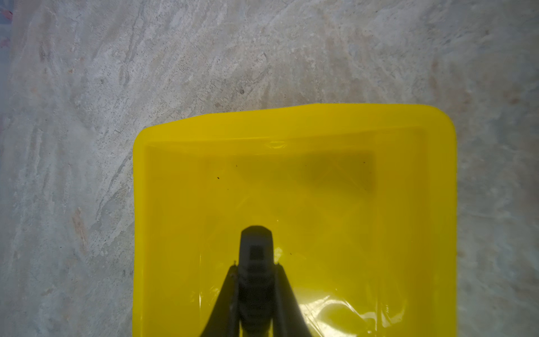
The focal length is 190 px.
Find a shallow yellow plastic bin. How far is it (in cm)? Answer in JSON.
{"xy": [339, 174], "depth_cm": 16.3}
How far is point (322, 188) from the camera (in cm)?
16.7
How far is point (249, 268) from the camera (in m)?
0.080
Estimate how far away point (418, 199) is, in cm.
9.3
